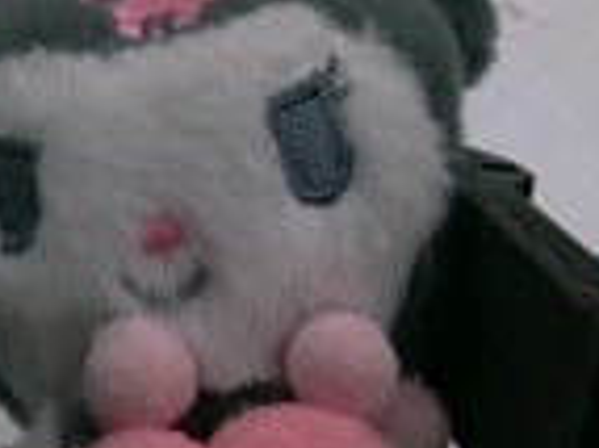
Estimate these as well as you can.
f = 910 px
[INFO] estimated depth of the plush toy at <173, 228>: 0.081m
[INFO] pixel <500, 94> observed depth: 0.303m
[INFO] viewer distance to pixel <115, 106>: 0.081m
